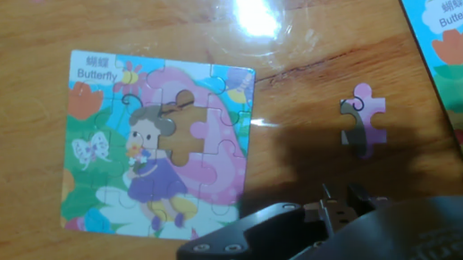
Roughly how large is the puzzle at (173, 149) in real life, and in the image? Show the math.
Actual span ≈ 12.0 cm
Endpoints: (66, 139), (246, 156)
Span in the image = sqrt((246 - 66)^2 + (156 - 139)^2) = 181 px
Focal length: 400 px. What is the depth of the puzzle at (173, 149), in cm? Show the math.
Distance = focal length * actual span / span in the image = 400 * 12.0 / 181 = 26.5 cm
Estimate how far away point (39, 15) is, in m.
0.266
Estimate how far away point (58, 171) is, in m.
0.274
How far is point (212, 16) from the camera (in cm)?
27.0
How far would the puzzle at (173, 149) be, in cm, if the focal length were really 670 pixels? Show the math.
Distance = focal length * actual span / span in the image = 670 * 12.0 / 181 = 44.4 cm
